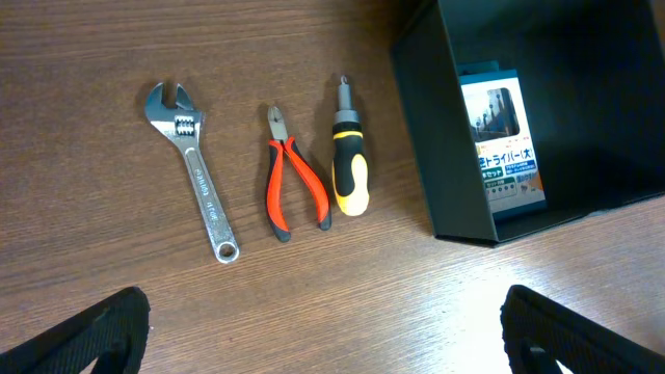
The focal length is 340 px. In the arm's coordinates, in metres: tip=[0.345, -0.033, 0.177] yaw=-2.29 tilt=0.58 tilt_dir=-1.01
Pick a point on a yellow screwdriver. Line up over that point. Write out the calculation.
Yellow screwdriver: pixel (349, 162)
Going straight down, the gripper lands at: (290, 250)
Gap right in the image ≈ 0.044 m
Gap up in the image ≈ 0.072 m
Image right, in the arm's axes = (cos(yaw), sin(yaw)) = (cos(-2.29), sin(-2.29)) = (-0.659, -0.752)
Image up, in the arm's axes = (-sin(yaw), cos(yaw)) = (0.752, -0.659)
Move = gap right × image right + gap up × image up = 0.044 × (-0.659, -0.752) + 0.072 × (0.752, -0.659) = (0.025, -0.081) m
New position = tip + move = (0.345, -0.033) + (0.025, -0.081) = (0.370, -0.114) m
Length of the move = √(0.025² + (-0.081)²) = 0.085 m
Lined up already (within 0.02 m)? 0.085 ≥ 0.02, so no
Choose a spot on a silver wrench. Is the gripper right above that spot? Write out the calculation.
Silver wrench: pixel (177, 121)
Going straight down, the gripper lands at: (290, 250)
Gap right in the image ≈ -0.090 m
Gap up in the image ≈ 0.101 m
Image right, in the arm's axes = (cos(yaw), sin(yaw)) = (cos(-2.29), sin(-2.29)) = (-0.659, -0.752)
Image up, in the arm's axes = (-sin(yaw), cos(yaw)) = (0.752, -0.659)
Move = gap right × image right + gap up × image up = -0.090 × (-0.659, -0.752) + 0.101 × (0.752, -0.659) = (0.135, 0.001) m
New position = tip + move = (0.345, -0.033) + (0.135, 0.001) = (0.480, -0.032) m
Length of the move = √(0.135² + 0.001²) = 0.135 m
Lined up (within 0.02 m)? 0.135 ≥ 0.02, so no
